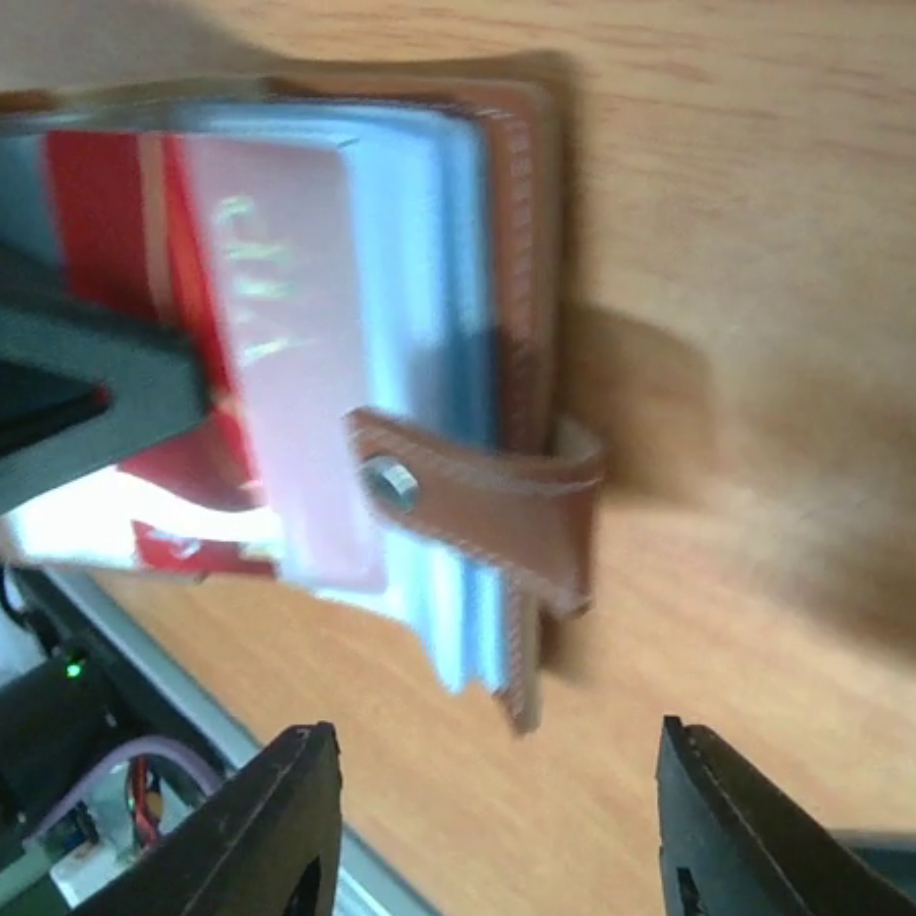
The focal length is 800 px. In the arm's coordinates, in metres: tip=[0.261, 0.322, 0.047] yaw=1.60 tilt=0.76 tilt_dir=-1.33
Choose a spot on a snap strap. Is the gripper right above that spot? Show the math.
Snap strap: pixel (479, 499)
Spot straight below the gripper: (671, 608)
Offset right in the image ≈ -0.017 m
Offset up in the image ≈ 0.022 m
Image right, in the arm's axes = (cos(yaw), sin(yaw)) = (cos(1.60), sin(1.60)) = (-0.029, 1.000)
Image up, in the arm's axes = (-sin(yaw), cos(yaw)) = (-1.000, -0.029)
Move = offset right * image right + offset up * image up = -0.017 * (-0.029, 1.000) + 0.022 * (-1.000, -0.029) = (-0.022, -0.018) m
Goal = tip + move = (0.261, 0.322) + (-0.022, -0.018) = (0.239, 0.304) m
Length of the move = sqrt((-0.022)^2 + (-0.018)^2) = 0.028 m
Lined up (within 0.02 m)? 0.028 >= 0.02, so no
